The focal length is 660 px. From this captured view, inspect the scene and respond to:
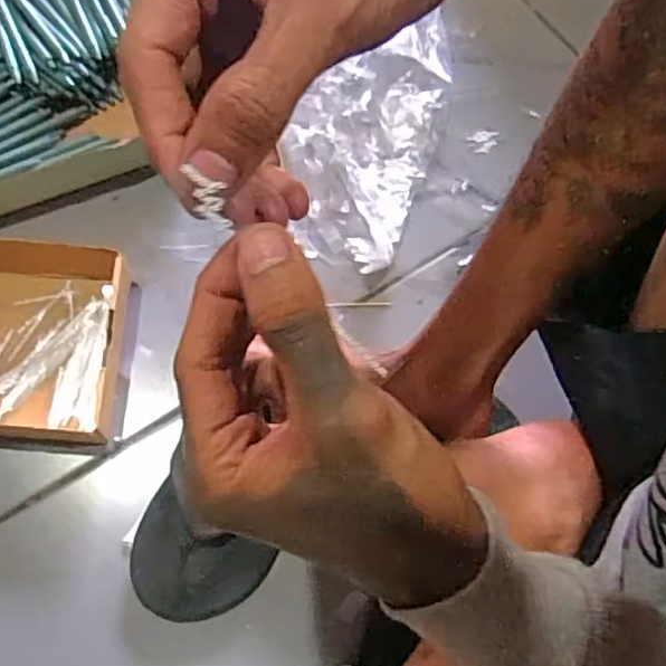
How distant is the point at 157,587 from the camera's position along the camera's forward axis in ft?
1.614

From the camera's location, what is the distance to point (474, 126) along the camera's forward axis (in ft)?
2.268

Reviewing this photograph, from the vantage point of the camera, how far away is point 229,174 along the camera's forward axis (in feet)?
0.659

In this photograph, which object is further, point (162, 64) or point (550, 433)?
point (550, 433)

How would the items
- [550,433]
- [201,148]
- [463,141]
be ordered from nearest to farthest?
[201,148], [550,433], [463,141]

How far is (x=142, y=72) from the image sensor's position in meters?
0.197

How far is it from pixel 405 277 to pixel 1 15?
0.464m

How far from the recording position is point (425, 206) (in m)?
0.649

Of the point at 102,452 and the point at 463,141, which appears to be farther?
the point at 463,141

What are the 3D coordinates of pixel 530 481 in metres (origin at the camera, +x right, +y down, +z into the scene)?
(0.132, 0.103, 0.472)

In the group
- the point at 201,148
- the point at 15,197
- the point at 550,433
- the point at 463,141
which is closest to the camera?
the point at 201,148

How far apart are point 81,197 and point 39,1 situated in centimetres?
20.3

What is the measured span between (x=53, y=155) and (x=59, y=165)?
0.034 m

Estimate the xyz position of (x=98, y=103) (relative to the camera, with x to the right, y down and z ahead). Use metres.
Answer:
(-0.231, -0.223, 0.641)

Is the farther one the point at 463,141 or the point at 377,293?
the point at 463,141

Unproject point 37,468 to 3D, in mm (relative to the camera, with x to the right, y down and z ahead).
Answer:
(-248, 114, 519)

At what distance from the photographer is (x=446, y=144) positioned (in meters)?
0.675

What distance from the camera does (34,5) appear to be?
2.089 ft

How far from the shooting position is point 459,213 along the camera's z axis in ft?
2.148

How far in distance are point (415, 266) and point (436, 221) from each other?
49 millimetres

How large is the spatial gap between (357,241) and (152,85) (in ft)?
1.388

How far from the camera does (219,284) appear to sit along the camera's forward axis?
0.698 feet

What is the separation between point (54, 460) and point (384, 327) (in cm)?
31.1
